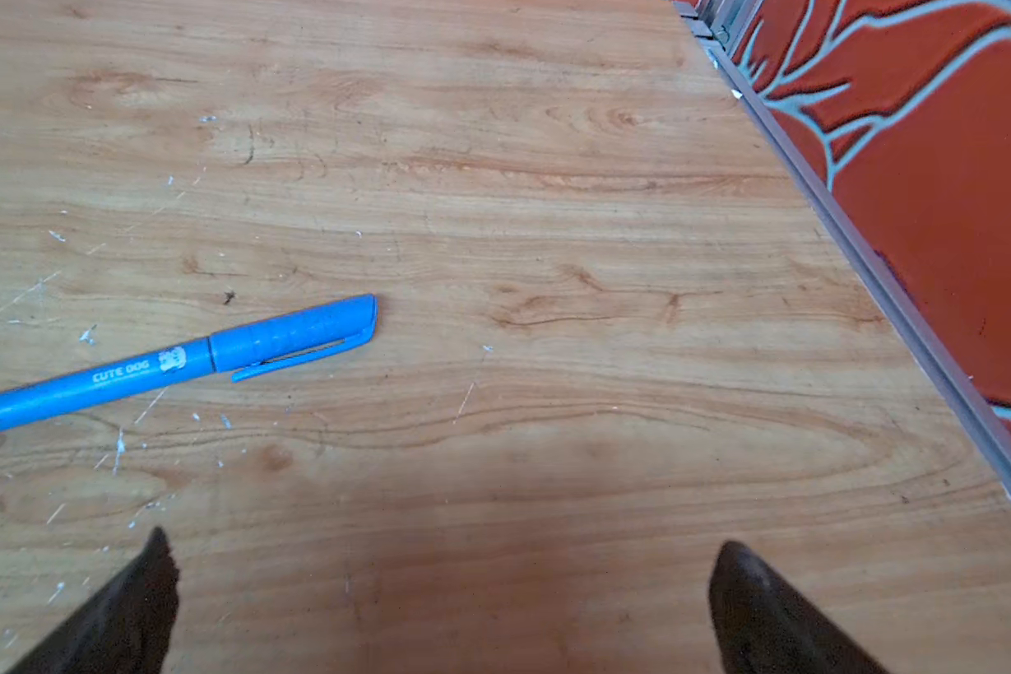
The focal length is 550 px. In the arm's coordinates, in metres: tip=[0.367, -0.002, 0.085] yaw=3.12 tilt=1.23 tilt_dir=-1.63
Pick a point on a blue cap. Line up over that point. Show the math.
Blue cap: pixel (299, 333)
Going straight down, the gripper lands at: (407, 658)
Error right in the picture: about -0.042 m
Error up in the picture: about 0.086 m
Picture right, in the arm's axes = (cos(yaw), sin(yaw)) = (cos(3.12), sin(3.12)) = (-1.000, 0.022)
Picture up, in the arm's axes = (-sin(yaw), cos(yaw)) = (-0.022, -1.000)
Move = error right * picture right + error up * picture up = -0.042 * (-1.000, 0.022) + 0.086 * (-0.022, -1.000) = (0.040, -0.087) m
Target = tip + move = (0.367, -0.002) + (0.040, -0.087) = (0.407, -0.089) m
Distance to move = sqrt(0.040^2 + (-0.087)^2) = 0.096 m
Lined up before moving (within 0.02 m)? 0.096 >= 0.02, so no
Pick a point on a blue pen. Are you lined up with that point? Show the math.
Blue pen: pixel (117, 376)
Going straight down, the gripper lands at: (407, 658)
Error right in the picture: about -0.095 m
Error up in the picture: about 0.067 m
Picture right, in the arm's axes = (cos(yaw), sin(yaw)) = (cos(3.12), sin(3.12)) = (-1.000, 0.022)
Picture up, in the arm's axes = (-sin(yaw), cos(yaw)) = (-0.022, -1.000)
Move = error right * picture right + error up * picture up = -0.095 * (-1.000, 0.022) + 0.067 * (-0.022, -1.000) = (0.094, -0.069) m
Target = tip + move = (0.367, -0.002) + (0.094, -0.069) = (0.461, -0.071) m
Distance to move = sqrt(0.094^2 + (-0.069)^2) = 0.117 m
Lined up (within 0.02 m)? 0.117 >= 0.02, so no
